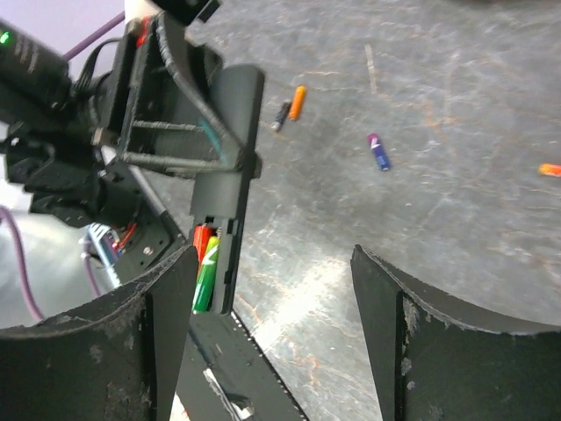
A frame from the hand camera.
Operator: Please report the distance between the lens and the spot at pixel (301, 91). A rough figure will do.
Robot: 427 mm
Operator: Depth check: is the spot at pixel (212, 251) in front of the spot at pixel (463, 370) from the camera's point of view?
Robot: no
Operator: camera to the spot at pixel (489, 281) distance pls
A rough figure will do.
Robot: 300 mm
